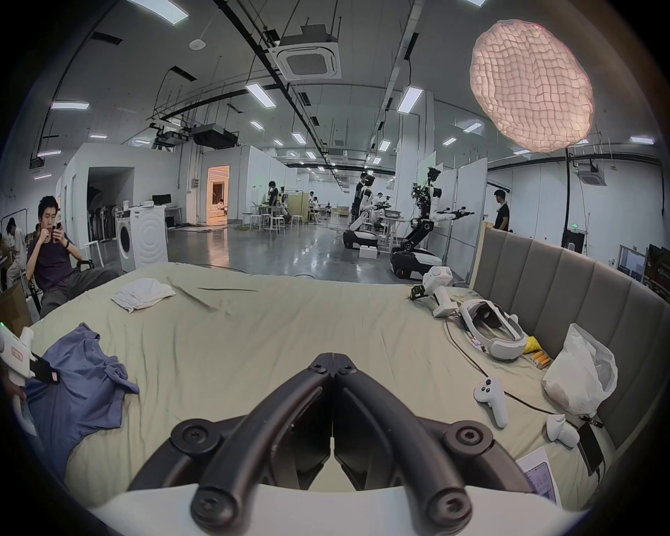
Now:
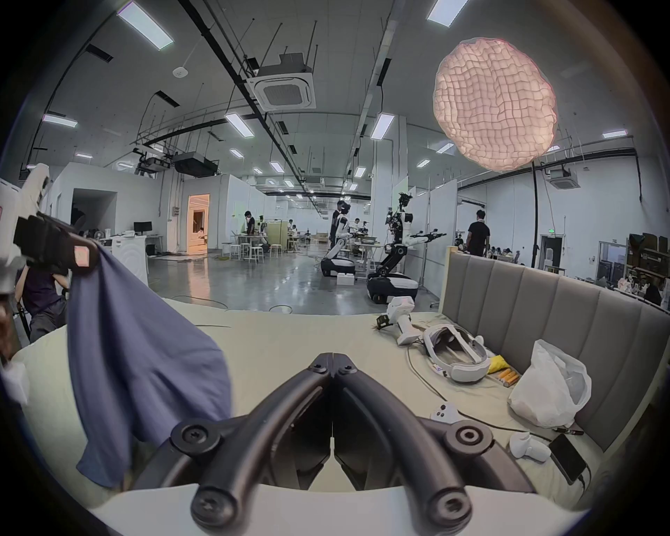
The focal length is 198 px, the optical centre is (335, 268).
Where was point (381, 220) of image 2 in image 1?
[405, 195]
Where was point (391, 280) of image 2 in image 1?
[415, 255]
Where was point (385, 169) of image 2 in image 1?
[411, 144]
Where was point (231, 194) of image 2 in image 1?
[251, 166]
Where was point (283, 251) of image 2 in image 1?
[304, 223]
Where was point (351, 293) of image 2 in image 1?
[374, 267]
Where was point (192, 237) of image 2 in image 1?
[212, 209]
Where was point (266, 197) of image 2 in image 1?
[287, 169]
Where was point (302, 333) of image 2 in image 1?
[334, 298]
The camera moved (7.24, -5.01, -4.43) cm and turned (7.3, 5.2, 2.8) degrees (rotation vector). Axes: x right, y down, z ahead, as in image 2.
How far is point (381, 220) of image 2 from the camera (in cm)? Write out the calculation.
Same point in image 1: (405, 195)
Lens distortion: small
With the camera's turn undone = (405, 195) rotated by (-7.3, -5.2, -2.8) degrees = (380, 221)
Shift in x = 380 − 381 = -1 px, too small to triangulate
Depth by eye ≈ 572.7 cm
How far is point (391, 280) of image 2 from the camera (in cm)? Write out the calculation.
Same point in image 1: (415, 255)
Lens distortion: small
With the camera's turn undone = (415, 255) rotated by (-7.3, -5.2, -2.8) degrees = (395, 277)
Shift in x = 395 − 391 = 4 px, too small to triangulate
Depth by eye ≈ 254.8 cm
